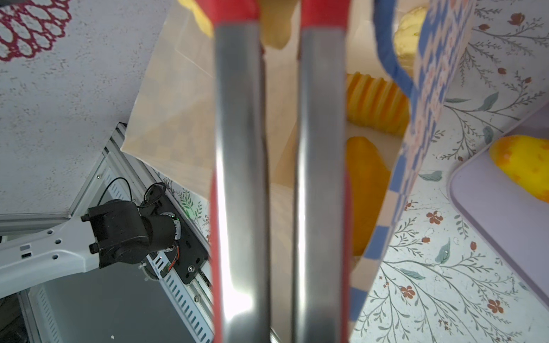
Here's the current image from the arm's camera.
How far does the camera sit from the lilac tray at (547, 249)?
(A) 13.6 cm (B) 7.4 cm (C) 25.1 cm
C

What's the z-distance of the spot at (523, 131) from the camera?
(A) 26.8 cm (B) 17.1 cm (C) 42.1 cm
A

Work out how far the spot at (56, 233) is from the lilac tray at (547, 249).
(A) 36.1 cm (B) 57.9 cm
B

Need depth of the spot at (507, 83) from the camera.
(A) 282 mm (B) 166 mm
A

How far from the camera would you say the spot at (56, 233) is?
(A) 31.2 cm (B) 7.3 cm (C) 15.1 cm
A

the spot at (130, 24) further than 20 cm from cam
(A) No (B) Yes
B

